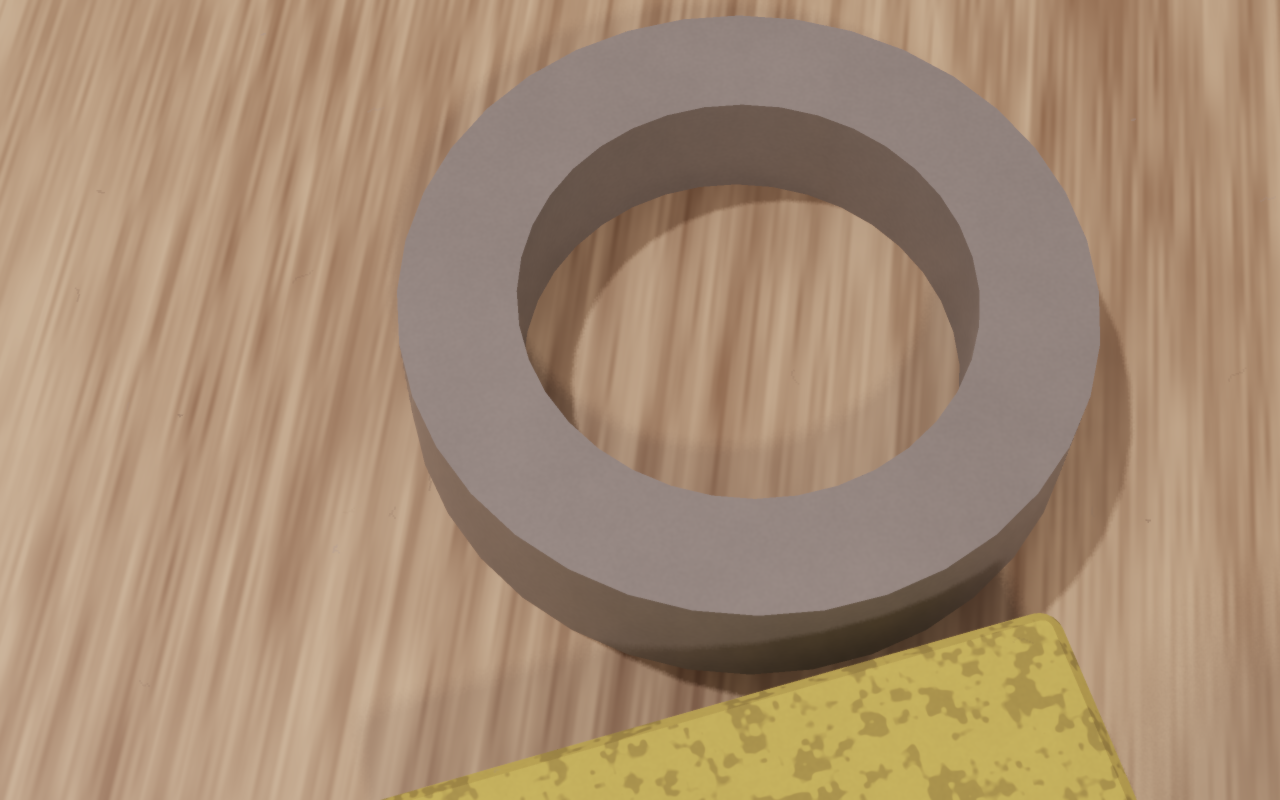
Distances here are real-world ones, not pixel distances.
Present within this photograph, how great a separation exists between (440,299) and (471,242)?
0.01 metres

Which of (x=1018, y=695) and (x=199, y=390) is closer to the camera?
(x=1018, y=695)

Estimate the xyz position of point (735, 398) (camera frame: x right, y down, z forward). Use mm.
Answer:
(16, 0, 361)

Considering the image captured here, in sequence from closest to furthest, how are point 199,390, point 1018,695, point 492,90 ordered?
point 1018,695
point 199,390
point 492,90

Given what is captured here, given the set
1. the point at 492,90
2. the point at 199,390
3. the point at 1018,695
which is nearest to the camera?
the point at 1018,695

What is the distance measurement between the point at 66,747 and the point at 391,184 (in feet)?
0.38

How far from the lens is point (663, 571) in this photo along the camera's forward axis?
319 millimetres

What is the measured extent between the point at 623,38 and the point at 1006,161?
0.231ft

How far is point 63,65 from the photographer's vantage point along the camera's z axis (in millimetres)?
395

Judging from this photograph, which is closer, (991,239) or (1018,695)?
(1018,695)

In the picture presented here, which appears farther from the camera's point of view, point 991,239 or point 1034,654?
point 991,239

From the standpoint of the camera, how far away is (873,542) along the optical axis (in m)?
0.32

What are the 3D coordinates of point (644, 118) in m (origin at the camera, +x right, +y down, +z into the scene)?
(0.001, -0.048, 0.360)

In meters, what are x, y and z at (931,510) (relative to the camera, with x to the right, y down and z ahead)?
(0.045, 0.017, 0.324)

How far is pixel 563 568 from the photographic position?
1.050 ft

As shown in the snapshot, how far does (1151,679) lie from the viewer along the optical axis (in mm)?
336

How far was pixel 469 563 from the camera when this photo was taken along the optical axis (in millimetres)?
346

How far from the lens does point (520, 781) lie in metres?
0.30

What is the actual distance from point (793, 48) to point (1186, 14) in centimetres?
8.6

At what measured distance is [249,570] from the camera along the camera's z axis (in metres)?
0.34

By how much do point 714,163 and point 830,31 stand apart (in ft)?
0.10

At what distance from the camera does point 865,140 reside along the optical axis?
0.36 metres

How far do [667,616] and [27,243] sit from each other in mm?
141
